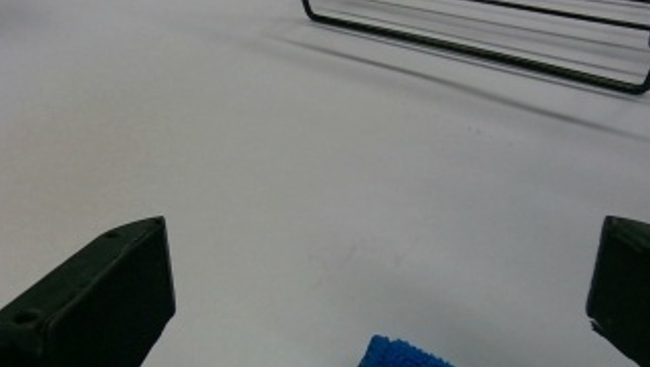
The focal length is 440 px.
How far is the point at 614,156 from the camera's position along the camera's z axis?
0.568ft

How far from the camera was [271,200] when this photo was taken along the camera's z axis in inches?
7.89

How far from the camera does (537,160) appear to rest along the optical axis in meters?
0.181

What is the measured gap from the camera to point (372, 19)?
0.912 feet

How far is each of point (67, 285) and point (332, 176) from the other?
0.468 ft

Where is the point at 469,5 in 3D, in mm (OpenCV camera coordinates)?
(87, -107, 265)

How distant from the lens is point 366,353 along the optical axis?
0.142 meters

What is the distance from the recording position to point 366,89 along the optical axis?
0.235 metres

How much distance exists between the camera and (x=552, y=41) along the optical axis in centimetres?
22.6

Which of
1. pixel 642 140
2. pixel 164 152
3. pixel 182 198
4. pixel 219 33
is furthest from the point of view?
pixel 219 33

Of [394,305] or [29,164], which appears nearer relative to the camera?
[394,305]

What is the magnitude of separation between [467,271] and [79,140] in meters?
0.234

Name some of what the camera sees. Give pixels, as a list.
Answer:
- wire rack (499,9)

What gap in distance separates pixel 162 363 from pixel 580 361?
0.466ft

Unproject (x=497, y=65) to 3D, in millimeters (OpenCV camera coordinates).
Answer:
(89, -60, 224)

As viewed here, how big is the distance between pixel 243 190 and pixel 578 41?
185 mm

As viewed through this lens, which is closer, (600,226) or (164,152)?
(600,226)

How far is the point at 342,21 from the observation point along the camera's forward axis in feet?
0.918
